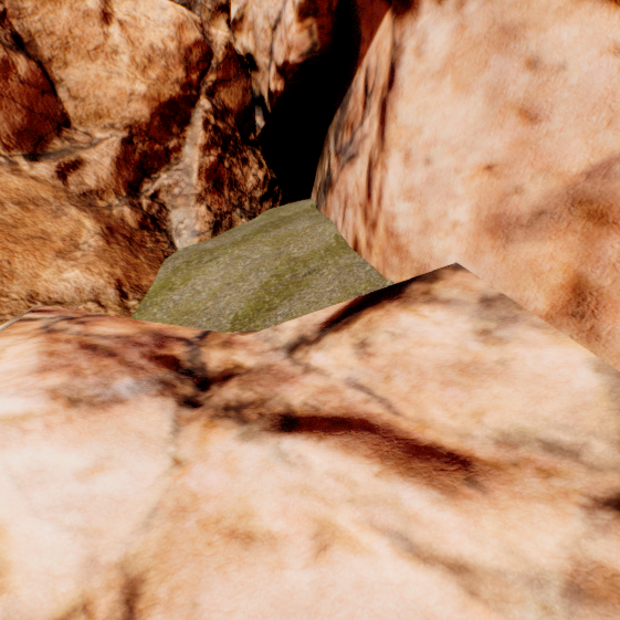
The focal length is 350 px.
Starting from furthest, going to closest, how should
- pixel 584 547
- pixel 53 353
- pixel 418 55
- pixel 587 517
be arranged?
pixel 418 55, pixel 53 353, pixel 587 517, pixel 584 547

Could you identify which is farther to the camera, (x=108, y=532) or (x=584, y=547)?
(x=108, y=532)

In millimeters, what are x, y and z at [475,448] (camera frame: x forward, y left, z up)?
(2652, -1269, -1060)

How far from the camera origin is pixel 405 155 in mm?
5324

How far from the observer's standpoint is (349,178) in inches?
304

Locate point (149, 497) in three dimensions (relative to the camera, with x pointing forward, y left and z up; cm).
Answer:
(267, 122, -144)

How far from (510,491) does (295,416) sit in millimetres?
1743

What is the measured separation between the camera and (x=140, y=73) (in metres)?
8.33

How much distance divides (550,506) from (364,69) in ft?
25.2

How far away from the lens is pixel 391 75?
18.6 ft

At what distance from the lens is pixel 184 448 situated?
306cm

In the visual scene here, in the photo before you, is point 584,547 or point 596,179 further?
point 596,179

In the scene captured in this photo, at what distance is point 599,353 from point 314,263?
17.0ft

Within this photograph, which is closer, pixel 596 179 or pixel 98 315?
pixel 596 179

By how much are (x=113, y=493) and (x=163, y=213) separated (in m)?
8.80

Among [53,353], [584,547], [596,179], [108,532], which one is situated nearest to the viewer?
[584,547]

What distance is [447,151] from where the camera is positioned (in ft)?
14.9

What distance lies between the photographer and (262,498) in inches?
99.5

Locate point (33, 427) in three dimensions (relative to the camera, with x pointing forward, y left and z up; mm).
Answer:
(2917, 2273, -970)

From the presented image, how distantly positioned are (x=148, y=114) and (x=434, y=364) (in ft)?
30.0

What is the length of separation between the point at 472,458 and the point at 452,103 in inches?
164

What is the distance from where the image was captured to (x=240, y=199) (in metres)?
11.7

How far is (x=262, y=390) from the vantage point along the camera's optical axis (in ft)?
11.8
